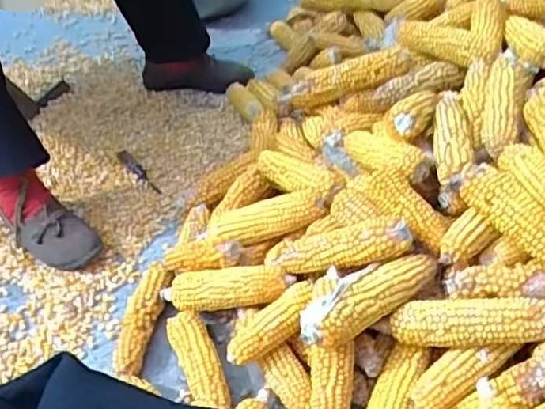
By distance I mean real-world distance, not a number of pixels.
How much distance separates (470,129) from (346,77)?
0.22 meters

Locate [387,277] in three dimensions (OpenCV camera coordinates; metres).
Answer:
(0.131, 0.083, 0.691)

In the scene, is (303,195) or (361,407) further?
(303,195)

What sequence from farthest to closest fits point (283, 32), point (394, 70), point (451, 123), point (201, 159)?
point (283, 32)
point (201, 159)
point (394, 70)
point (451, 123)

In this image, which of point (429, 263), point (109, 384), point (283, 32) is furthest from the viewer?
point (283, 32)

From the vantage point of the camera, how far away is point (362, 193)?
30.76 inches

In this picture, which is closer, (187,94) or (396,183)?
(396,183)

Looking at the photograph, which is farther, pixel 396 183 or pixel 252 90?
pixel 252 90

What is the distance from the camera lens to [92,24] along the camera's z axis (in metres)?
1.58

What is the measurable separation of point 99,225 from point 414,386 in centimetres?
60.0

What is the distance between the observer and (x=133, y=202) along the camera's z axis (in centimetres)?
106.7

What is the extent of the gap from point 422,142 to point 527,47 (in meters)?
0.24

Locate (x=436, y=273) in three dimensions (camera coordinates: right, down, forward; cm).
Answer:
(19.3, 8.1, 71.8)

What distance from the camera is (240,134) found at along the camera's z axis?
119.0 centimetres

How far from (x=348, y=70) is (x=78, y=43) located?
3.317 ft

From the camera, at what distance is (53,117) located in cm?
129.0

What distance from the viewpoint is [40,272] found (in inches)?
38.40

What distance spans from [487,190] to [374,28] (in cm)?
68.1

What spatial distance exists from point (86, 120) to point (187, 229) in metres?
0.50

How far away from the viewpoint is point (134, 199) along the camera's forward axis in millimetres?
1073

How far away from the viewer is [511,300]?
2.100 ft

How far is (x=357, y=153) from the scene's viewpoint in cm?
86.0

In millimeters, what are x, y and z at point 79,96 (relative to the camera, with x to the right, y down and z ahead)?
(-417, -234, 1322)
